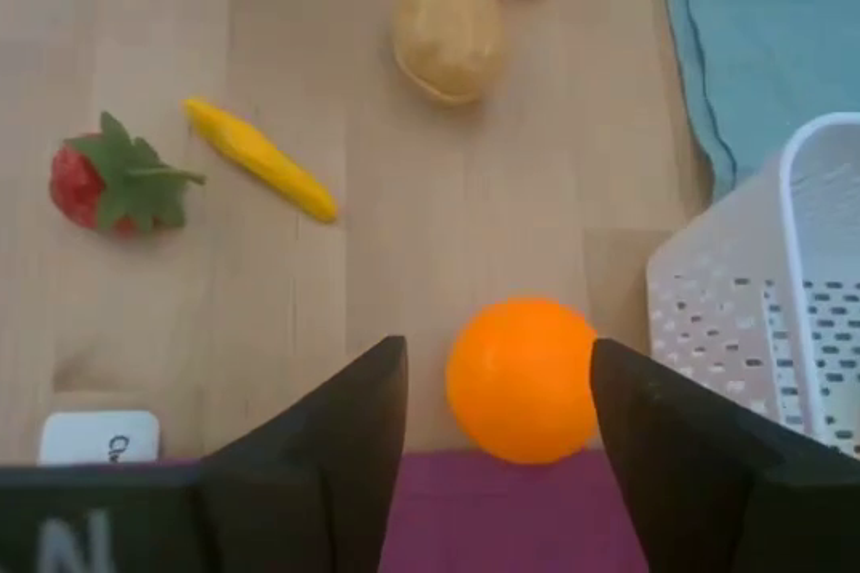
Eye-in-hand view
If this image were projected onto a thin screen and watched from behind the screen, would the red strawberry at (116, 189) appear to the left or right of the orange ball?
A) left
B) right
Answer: B)
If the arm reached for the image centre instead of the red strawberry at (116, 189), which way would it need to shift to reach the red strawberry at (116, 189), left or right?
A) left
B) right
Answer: A)
